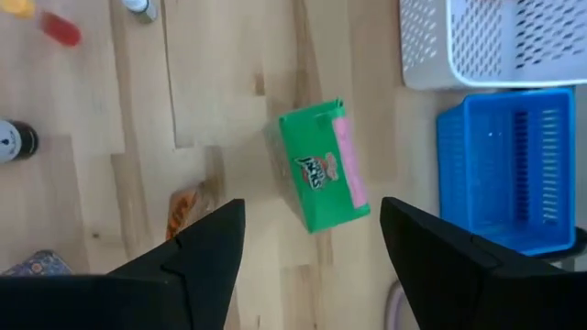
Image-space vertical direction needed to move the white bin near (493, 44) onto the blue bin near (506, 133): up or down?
down

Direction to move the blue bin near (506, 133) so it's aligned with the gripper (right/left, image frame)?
left

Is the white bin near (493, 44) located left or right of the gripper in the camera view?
right

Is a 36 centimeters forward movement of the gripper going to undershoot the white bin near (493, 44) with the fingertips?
no

